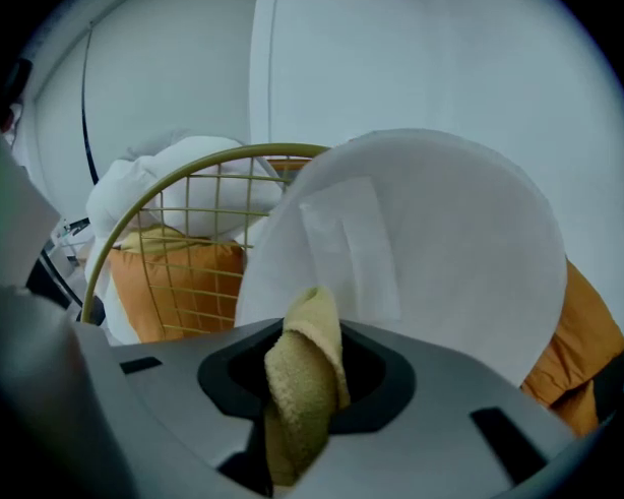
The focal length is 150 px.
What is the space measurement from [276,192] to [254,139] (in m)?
0.66

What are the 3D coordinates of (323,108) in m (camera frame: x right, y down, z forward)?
(0.058, -0.734, 0.619)

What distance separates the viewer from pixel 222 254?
347 millimetres

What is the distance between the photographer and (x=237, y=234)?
0.35 m

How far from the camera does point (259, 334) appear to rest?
0.07 meters

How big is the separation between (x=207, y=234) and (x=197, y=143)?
0.697 feet

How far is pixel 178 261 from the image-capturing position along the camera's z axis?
30.2cm

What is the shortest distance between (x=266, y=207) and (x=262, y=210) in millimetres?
11

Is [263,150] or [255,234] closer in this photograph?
[263,150]

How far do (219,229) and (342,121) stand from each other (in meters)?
0.82

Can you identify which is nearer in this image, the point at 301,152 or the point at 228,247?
the point at 301,152

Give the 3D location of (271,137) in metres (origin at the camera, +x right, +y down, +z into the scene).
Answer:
(-0.217, -0.594, 0.691)

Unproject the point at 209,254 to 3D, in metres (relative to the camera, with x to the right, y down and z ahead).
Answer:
(-0.250, 0.014, 0.336)

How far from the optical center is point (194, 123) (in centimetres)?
66.4

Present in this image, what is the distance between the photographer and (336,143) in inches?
28.91

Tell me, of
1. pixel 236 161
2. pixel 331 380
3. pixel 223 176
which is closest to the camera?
pixel 331 380

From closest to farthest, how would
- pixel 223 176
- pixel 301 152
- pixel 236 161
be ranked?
pixel 301 152 → pixel 223 176 → pixel 236 161

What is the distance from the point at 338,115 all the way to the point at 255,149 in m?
0.82

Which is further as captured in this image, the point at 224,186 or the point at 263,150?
the point at 224,186

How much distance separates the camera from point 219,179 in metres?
0.16

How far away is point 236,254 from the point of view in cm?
36.8

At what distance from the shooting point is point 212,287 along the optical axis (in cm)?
33.4

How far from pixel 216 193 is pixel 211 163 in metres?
0.04
